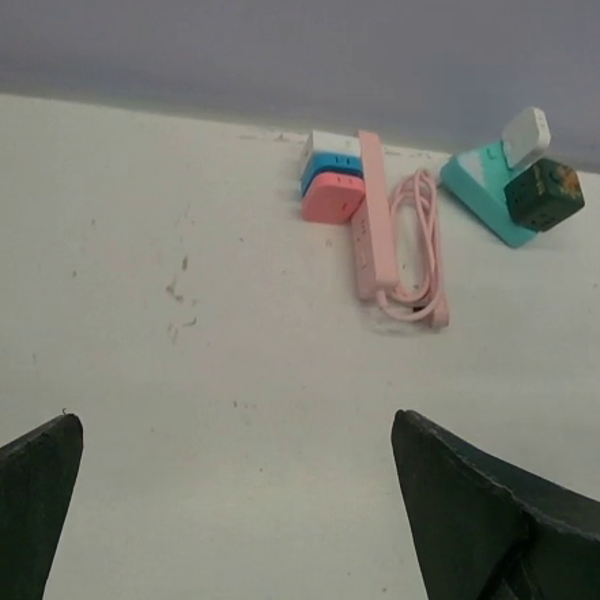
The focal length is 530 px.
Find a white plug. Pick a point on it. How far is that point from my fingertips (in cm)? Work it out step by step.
Where the fingertips would meet: at (237, 418), depth ≈ 14.8 cm
White plug: at (525, 135), depth ≈ 62.4 cm
Ahead = object depth - fingertip depth = 62.4 - 14.8 = 47.6 cm
Right of the fingertips ≈ 31.5 cm
Down from the fingertips ≈ -25.7 cm
Distance = √(ahead² + right² + down²) = √(47.6² + 31.5² + (-25.7)²) = 62.6 cm
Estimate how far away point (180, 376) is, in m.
0.489
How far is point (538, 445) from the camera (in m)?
0.540
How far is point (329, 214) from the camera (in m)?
0.584
